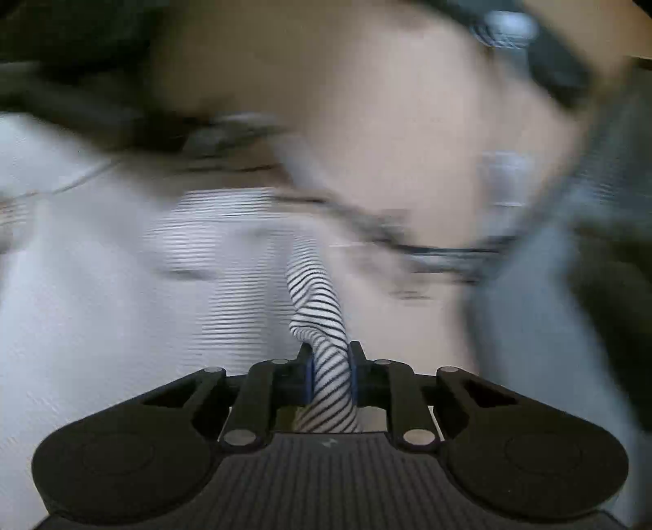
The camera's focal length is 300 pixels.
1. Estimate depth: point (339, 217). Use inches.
14.6
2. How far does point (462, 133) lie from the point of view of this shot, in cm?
31.4
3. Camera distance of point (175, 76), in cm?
31.0
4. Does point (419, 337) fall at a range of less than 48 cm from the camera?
Yes
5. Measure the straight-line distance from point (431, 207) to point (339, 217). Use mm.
124
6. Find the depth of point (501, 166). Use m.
0.297
